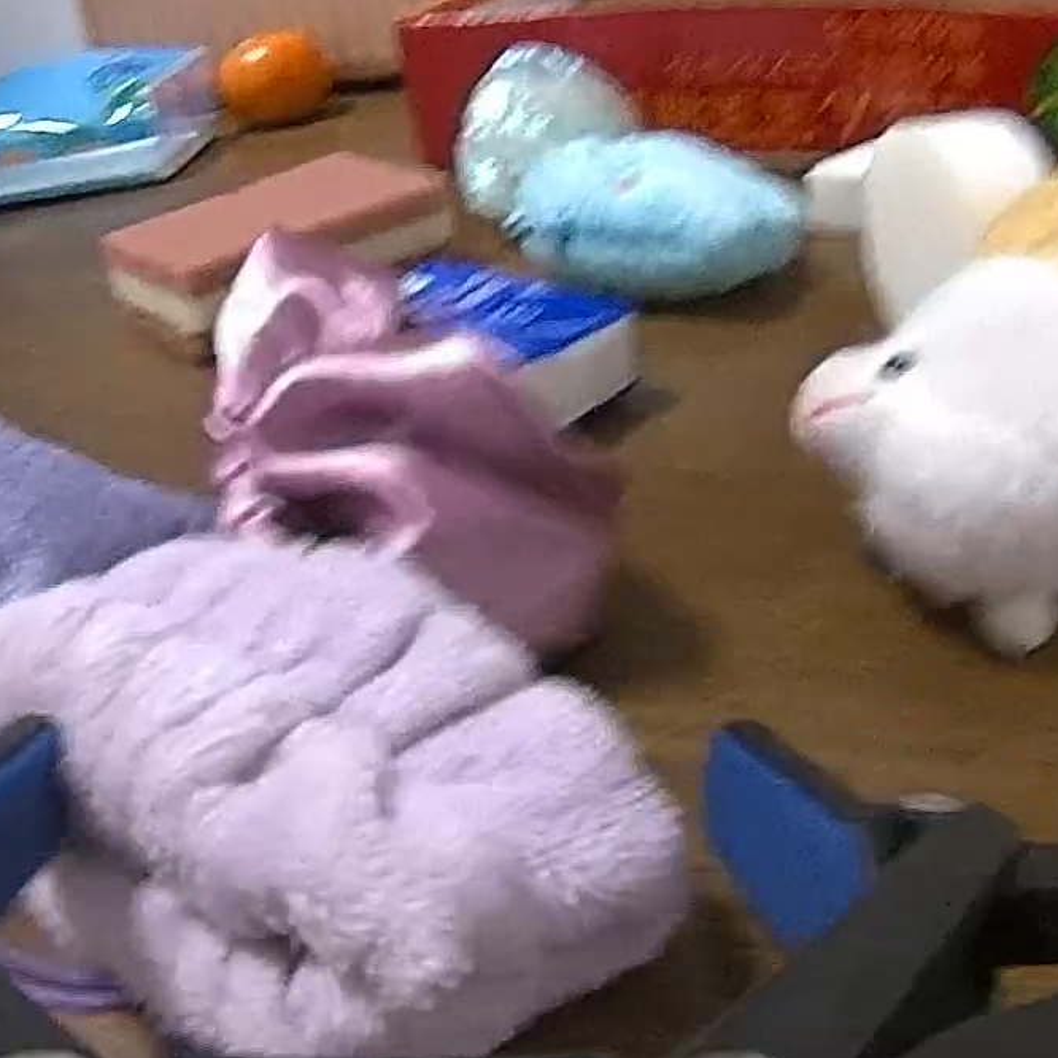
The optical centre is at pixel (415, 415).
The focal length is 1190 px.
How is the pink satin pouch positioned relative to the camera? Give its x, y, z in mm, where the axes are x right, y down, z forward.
(-7, -5, 195)
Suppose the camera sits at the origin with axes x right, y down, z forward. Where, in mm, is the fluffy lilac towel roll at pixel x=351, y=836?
(-4, 37, 113)
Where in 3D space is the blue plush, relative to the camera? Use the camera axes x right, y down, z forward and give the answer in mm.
(72, -68, 325)
